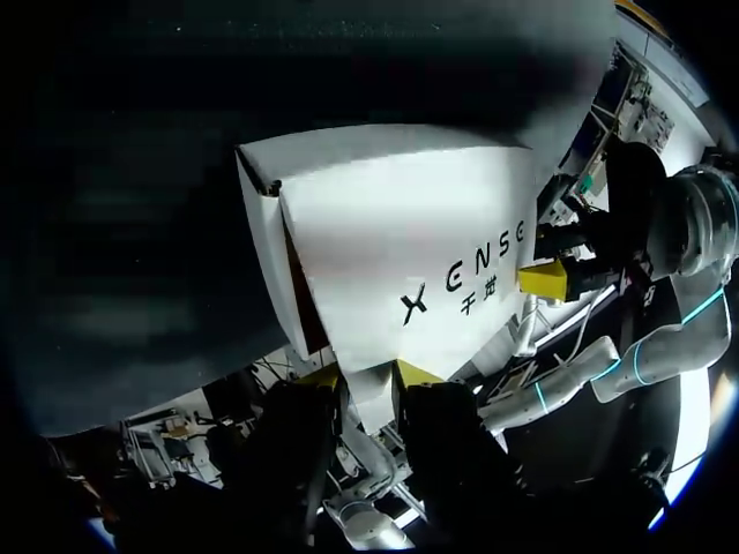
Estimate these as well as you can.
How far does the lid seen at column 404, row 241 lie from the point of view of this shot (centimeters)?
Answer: 8.9 cm
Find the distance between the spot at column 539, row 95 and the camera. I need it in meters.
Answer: 0.159 m
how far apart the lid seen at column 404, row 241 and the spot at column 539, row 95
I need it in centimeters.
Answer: 25.2 cm
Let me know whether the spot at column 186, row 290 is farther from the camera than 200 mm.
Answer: no
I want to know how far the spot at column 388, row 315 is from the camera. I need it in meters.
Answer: 0.096 m
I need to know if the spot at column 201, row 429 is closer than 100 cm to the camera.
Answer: no
